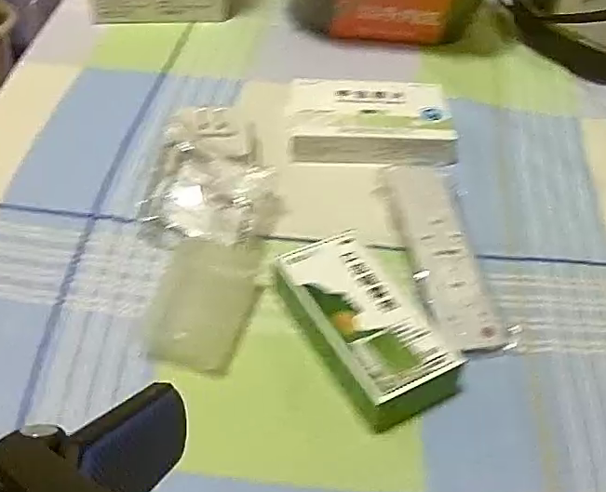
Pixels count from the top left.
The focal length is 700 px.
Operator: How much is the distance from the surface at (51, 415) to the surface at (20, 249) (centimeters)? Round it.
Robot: I get 13 cm.
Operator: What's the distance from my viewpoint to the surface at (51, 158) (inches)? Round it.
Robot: Depth: 20 in.
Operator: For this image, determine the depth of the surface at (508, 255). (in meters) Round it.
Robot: Depth: 0.45 m.
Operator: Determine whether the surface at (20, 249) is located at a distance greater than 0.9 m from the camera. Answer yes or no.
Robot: No
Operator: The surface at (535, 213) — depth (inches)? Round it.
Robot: Roughly 19 in.
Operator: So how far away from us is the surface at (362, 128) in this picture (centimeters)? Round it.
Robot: 50 cm, roughly.
